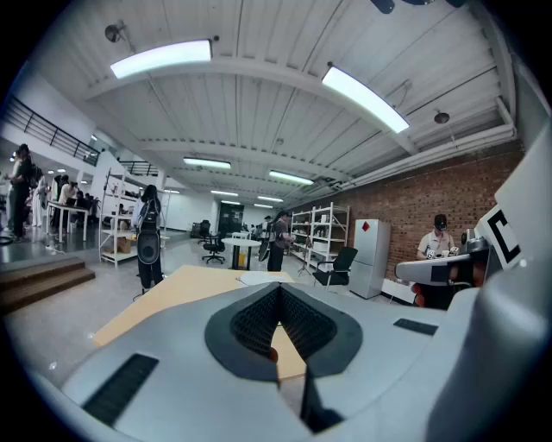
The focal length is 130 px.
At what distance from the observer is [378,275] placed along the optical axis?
2091 mm

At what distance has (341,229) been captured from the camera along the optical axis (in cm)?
369.2

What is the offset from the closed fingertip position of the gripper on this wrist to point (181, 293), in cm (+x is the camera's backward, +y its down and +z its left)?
(-48.9, 38.3, 57.0)

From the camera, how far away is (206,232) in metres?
5.269

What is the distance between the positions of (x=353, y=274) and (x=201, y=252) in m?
4.436

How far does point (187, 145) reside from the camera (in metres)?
2.390

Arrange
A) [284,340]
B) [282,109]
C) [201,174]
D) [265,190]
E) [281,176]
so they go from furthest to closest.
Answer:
[265,190] → [201,174] → [281,176] → [282,109] → [284,340]

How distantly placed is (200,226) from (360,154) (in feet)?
20.160

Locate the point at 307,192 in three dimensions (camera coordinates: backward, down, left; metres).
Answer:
(-4.832, -1.042, -1.128)

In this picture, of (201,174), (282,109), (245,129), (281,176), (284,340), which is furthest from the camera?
(201,174)

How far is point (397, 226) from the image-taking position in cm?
214.4

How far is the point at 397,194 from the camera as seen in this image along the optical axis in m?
2.222

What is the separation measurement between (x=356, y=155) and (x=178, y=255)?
17.633 feet

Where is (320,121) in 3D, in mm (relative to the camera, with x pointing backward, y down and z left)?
(-1720, -1551, -672)

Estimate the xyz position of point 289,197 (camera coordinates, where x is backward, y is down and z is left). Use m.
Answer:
(-5.957, -1.028, -0.536)

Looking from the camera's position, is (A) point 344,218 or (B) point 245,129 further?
(A) point 344,218

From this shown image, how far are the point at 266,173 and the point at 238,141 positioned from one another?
1821 mm

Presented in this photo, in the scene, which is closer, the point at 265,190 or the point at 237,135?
the point at 237,135

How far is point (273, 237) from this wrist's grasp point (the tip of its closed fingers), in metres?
2.504

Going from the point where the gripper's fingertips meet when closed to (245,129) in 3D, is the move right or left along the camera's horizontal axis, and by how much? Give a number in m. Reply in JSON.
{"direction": "left", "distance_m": 0.603}

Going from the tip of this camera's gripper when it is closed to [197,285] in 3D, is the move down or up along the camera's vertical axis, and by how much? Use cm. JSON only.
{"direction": "down", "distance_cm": 39.6}

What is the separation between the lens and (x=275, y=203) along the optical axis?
19.840 feet

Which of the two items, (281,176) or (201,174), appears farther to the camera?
(201,174)

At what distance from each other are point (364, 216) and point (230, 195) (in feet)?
16.654

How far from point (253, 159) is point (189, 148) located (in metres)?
1.520

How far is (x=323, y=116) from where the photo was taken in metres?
1.596

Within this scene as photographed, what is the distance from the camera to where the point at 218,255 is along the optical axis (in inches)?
157.91
